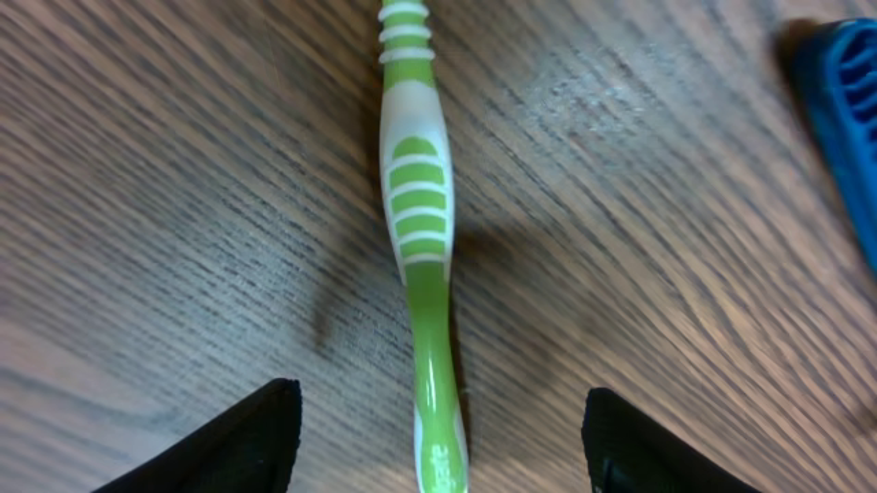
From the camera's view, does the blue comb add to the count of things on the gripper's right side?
yes
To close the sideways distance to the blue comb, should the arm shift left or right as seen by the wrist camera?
right
